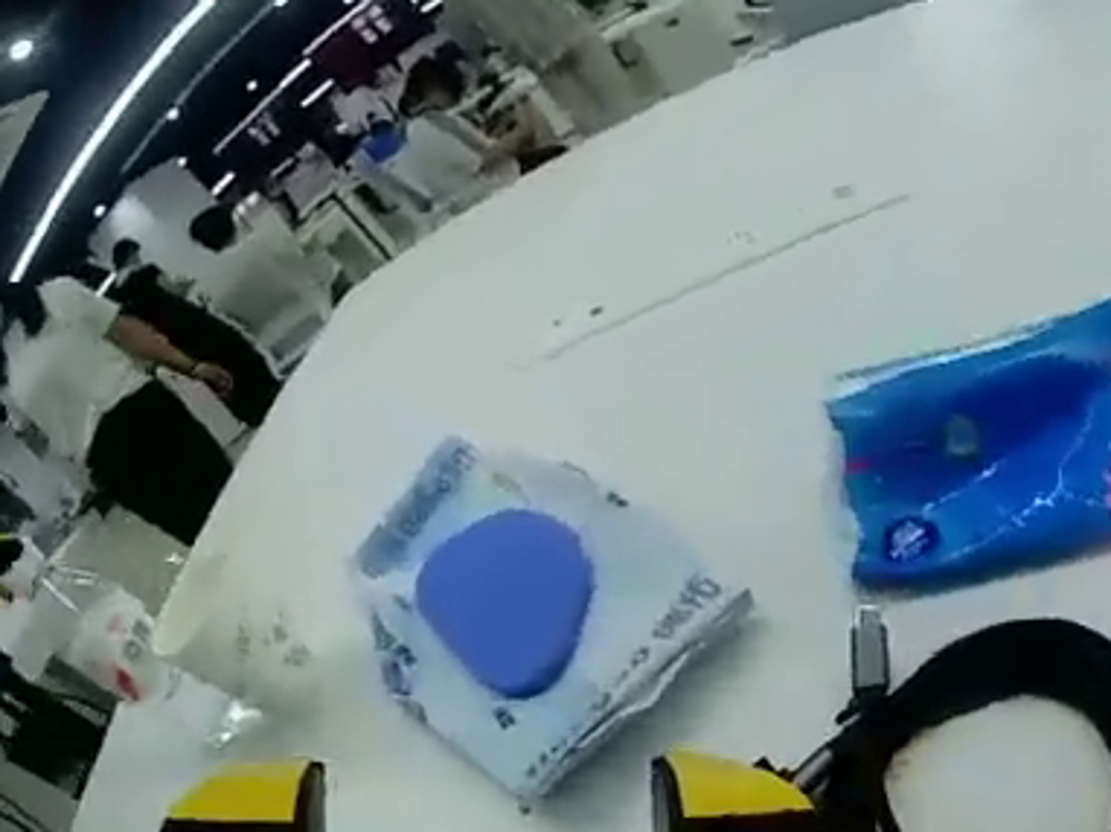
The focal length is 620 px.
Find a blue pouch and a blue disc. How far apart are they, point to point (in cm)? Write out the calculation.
Blue pouch: pixel (1010, 443), depth: about 14.5 cm
Blue disc: pixel (533, 609), depth: about 24.6 cm
Gap across the image: about 16.3 cm
Depth gap = 24.6 - 14.5 = 10.1 cm
Total distance = sqrt(gap across the image^2 + depth gap^2) = sqrt(16.3^2 + 10.1^2) = 19.2 cm
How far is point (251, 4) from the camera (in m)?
3.27
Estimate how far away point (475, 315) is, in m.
0.55
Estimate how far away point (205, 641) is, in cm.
27.4
